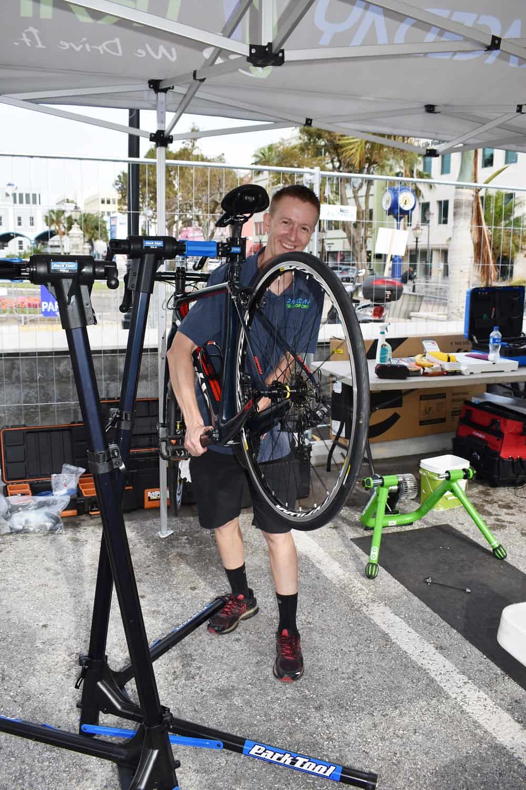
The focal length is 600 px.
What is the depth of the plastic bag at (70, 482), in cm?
362.1
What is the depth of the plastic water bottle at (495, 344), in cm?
444.5
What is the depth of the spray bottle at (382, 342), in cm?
403.9
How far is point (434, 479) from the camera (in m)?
3.625
